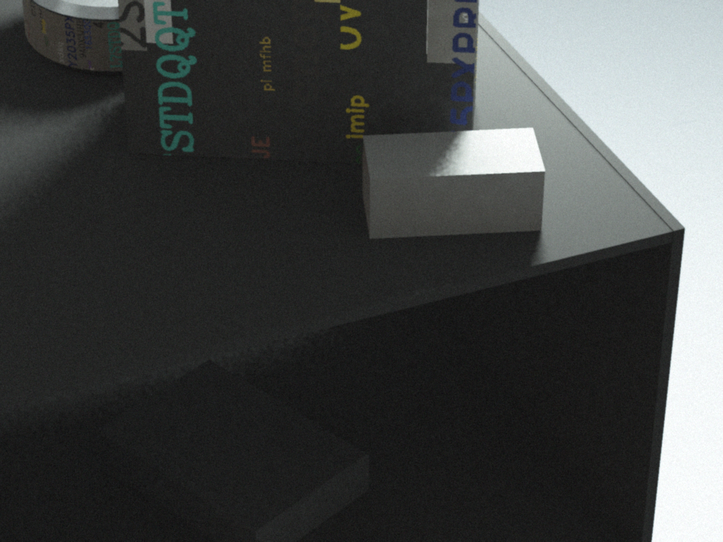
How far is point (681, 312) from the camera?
1760 millimetres

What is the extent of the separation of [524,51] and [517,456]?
1088 millimetres

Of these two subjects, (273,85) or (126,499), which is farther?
(126,499)

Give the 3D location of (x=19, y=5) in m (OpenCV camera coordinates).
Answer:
(-0.161, -0.125, 1.041)

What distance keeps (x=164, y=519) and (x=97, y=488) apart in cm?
3.9

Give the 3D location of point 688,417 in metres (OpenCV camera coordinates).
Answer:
(0.244, 0.109, 1.653)

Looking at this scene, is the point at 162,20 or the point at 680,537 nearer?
the point at 162,20

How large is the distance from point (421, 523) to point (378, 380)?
0.11 metres

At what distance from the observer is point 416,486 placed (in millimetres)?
1036

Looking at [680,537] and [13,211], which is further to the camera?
[680,537]

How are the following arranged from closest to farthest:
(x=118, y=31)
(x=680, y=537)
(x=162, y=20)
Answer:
(x=162, y=20) → (x=118, y=31) → (x=680, y=537)

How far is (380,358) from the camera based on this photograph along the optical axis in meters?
1.11

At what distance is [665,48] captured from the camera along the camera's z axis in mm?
2102

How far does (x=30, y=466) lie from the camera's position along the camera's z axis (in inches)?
41.20

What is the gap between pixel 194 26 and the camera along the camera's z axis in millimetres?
897

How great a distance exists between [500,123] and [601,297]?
0.290 ft

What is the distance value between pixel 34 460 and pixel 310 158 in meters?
0.23

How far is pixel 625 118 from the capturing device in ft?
6.55

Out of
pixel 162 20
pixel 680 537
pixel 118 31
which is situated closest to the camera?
pixel 162 20

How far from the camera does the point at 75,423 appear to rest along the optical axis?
1073 mm

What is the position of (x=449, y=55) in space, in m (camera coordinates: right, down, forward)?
(0.036, -0.087, 0.896)

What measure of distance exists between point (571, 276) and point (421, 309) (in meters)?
0.17

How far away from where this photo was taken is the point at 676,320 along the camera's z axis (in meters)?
1.75
